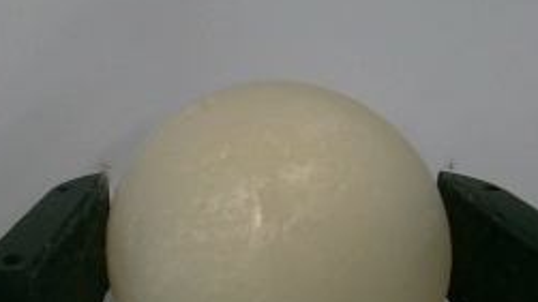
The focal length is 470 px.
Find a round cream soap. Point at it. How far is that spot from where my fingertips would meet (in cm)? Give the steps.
Where the fingertips would meet: pixel (262, 206), depth ≈ 11.4 cm
Round cream soap: pixel (277, 247), depth ≈ 7.3 cm
Forward = object depth - fingertip depth = 7.3 - 11.4 = -4.1 cm
Right of the fingertips ≈ -0.1 cm
Down from the fingertips ≈ 0.4 cm
Total distance = sqrt(forward^2 + right^2 + down^2) = sqrt((-4.1)^2 + (-0.1)^2 + 0.4^2) = 4.1 cm
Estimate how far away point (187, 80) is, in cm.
13.8
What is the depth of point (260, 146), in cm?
7.9
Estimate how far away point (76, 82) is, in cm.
13.9
